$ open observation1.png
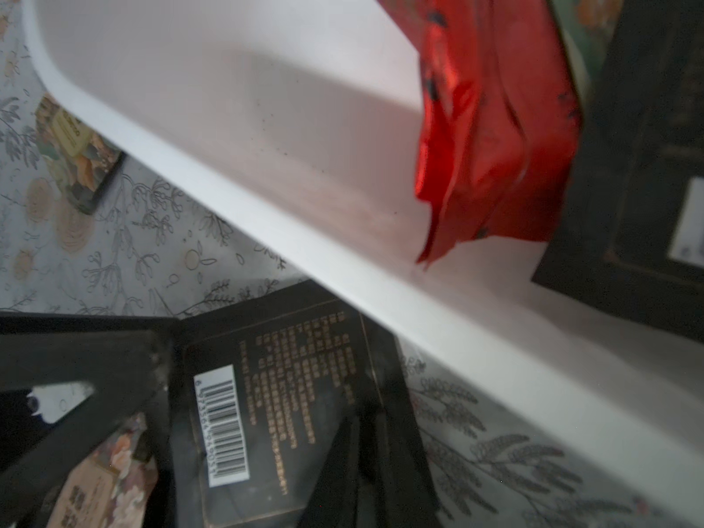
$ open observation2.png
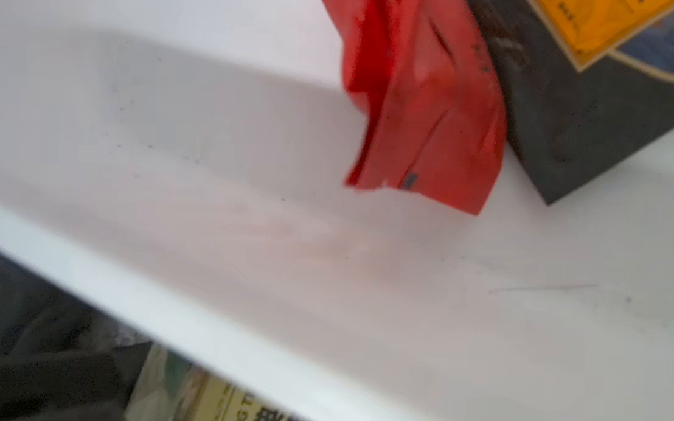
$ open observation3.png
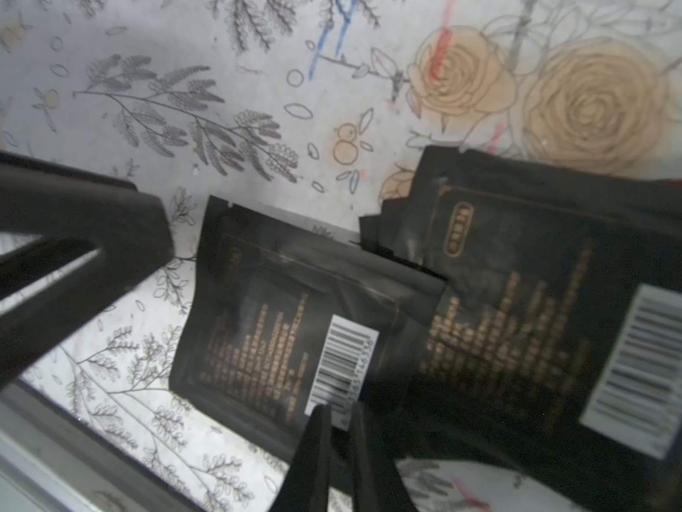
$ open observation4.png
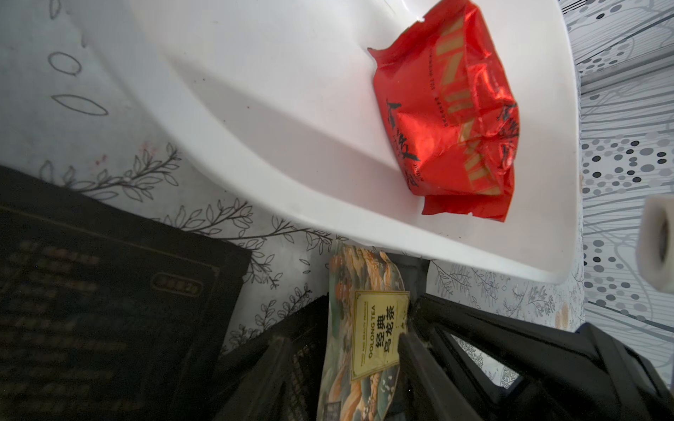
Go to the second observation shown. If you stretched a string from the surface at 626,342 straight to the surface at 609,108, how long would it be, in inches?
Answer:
roughly 1.9 in
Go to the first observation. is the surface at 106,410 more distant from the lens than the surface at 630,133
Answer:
yes
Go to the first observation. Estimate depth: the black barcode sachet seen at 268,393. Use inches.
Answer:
roughly 4.2 in
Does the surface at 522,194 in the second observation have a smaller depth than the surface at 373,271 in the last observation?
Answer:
yes
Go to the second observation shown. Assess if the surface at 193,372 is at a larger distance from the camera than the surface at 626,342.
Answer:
yes
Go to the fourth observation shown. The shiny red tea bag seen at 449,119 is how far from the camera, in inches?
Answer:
roughly 4.3 in
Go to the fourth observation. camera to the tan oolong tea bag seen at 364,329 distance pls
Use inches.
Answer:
roughly 4.5 in
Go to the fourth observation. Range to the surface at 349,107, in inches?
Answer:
roughly 5.0 in
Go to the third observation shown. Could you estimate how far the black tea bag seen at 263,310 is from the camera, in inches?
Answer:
roughly 4.0 in
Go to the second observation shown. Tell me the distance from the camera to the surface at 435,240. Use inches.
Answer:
roughly 4.0 in
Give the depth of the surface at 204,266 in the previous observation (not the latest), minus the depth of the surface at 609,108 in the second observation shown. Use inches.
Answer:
1.1 in
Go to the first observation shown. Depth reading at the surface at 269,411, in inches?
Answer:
roughly 4.2 in
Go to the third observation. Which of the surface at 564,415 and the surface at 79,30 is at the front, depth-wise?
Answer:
the surface at 564,415
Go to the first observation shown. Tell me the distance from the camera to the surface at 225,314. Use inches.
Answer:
roughly 4.7 in
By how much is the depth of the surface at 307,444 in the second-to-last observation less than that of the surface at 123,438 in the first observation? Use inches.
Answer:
2.3 in
